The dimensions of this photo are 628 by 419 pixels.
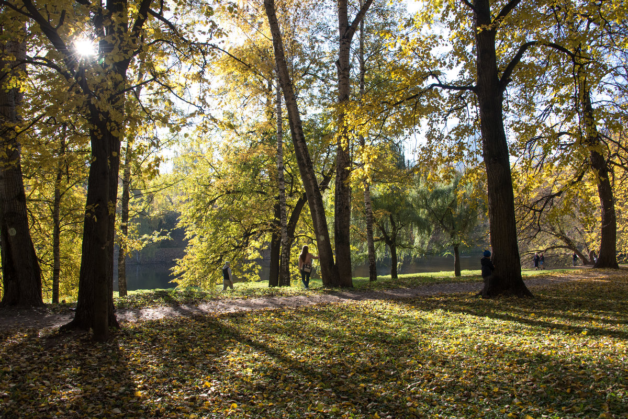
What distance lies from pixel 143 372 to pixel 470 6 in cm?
988

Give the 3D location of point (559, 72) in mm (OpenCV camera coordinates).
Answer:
(6259, -3479, 9289)

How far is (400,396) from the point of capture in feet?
12.3

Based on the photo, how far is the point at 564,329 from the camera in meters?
5.68

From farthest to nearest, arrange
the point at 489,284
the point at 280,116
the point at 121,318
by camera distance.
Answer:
the point at 280,116 > the point at 489,284 > the point at 121,318

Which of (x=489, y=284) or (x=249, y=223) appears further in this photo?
(x=249, y=223)

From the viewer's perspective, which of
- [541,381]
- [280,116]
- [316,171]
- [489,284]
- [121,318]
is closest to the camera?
[541,381]

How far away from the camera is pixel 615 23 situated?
10.0 m

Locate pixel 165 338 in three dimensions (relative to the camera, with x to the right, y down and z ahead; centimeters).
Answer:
(-240, 207, 588)

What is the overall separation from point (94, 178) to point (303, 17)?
441 inches

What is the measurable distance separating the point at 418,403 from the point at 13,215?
9118mm

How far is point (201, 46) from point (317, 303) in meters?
6.10

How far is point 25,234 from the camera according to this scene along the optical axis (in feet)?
27.1

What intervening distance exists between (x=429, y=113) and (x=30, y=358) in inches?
420

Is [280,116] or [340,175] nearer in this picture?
[340,175]

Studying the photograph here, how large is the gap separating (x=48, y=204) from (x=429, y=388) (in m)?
13.6

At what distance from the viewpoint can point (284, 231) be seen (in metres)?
14.5

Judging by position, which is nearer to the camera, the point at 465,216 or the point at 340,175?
the point at 340,175

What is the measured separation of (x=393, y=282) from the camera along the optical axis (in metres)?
13.8

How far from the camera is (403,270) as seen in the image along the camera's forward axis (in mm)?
39531

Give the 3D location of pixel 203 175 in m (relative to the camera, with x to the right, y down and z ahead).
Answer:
(-5.01, -1.55, 16.59)

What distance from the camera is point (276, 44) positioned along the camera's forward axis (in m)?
10.1

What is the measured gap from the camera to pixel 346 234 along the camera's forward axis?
446 inches
